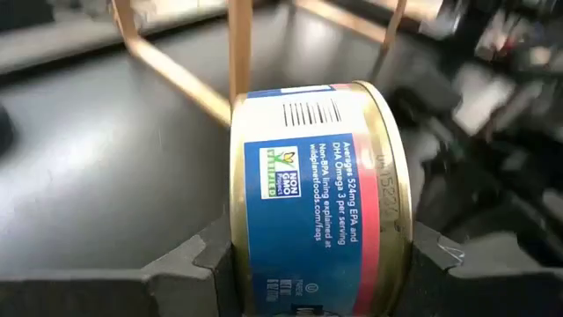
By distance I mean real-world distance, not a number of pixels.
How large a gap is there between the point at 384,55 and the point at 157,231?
468mm

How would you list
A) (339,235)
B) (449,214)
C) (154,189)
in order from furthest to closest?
(154,189) → (449,214) → (339,235)

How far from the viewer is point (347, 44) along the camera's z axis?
0.53m

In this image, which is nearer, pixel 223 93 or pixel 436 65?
pixel 223 93

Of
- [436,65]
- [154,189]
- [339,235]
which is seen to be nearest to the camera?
[339,235]

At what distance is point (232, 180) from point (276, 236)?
18mm

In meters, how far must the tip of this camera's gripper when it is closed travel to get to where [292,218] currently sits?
0.04

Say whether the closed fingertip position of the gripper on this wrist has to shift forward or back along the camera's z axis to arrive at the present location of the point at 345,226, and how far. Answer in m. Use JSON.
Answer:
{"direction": "back", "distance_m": 0.040}

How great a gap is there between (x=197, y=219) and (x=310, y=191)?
20.1 centimetres

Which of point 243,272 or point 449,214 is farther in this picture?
point 449,214

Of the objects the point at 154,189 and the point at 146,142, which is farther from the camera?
the point at 146,142

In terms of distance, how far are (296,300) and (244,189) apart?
0.03 metres

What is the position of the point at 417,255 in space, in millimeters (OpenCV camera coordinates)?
(32, 22, 67)

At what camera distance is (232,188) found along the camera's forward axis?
0.07 m

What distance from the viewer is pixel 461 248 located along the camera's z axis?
0.220ft

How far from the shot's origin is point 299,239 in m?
0.07

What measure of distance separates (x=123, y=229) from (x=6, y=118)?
0.662ft

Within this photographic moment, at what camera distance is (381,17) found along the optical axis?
0.62 m

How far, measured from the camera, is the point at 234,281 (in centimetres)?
7.3

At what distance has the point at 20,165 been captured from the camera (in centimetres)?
26.1

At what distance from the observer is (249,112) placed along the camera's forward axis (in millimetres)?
83

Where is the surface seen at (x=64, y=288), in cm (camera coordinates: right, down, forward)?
(-2.7, 1.6, 3.5)

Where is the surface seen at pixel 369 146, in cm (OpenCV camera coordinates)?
(2.2, -0.4, 7.3)

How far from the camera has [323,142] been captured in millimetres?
74

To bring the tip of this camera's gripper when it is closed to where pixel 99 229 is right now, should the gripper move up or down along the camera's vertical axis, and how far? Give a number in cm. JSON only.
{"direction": "down", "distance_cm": 3.7}

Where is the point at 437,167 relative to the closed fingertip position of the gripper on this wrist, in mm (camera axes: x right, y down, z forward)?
(88, -15, 71)

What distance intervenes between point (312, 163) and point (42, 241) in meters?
0.25
